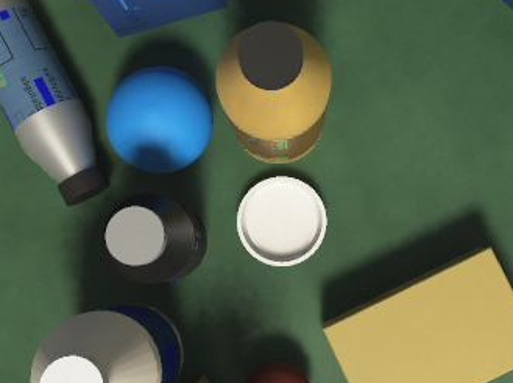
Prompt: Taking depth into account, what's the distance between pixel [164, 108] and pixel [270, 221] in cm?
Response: 10.8

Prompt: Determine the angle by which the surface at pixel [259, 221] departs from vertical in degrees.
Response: 90

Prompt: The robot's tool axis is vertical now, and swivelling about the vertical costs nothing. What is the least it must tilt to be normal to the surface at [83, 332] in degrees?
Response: 58

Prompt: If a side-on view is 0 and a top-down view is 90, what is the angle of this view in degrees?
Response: 85

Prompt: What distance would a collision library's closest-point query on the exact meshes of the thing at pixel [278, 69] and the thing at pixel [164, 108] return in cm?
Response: 1.0

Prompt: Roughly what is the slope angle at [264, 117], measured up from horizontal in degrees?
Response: 66

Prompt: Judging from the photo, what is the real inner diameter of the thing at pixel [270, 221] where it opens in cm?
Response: 5.2

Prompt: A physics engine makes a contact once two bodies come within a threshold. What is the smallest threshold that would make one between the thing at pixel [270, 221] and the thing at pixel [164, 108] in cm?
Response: 3.9

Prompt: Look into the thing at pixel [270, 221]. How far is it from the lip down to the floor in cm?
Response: 0.9

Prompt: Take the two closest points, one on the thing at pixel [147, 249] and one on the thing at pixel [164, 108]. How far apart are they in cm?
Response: 1.7

